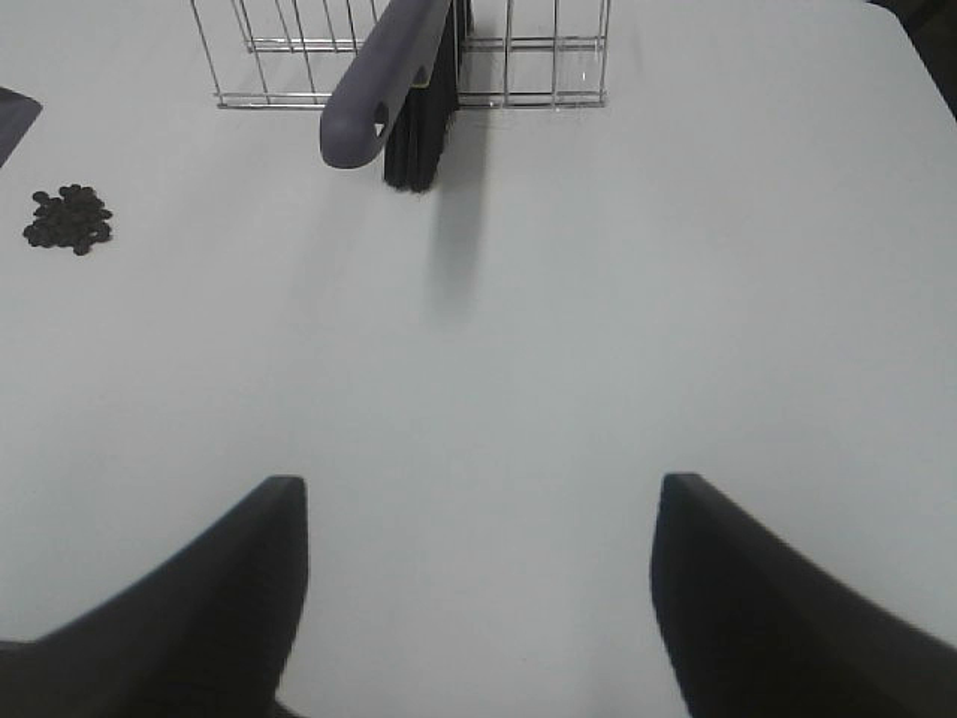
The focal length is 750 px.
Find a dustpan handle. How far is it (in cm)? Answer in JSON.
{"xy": [394, 60], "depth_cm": 37.3}
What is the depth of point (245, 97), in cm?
59.6
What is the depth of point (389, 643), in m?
0.332
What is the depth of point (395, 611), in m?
0.341
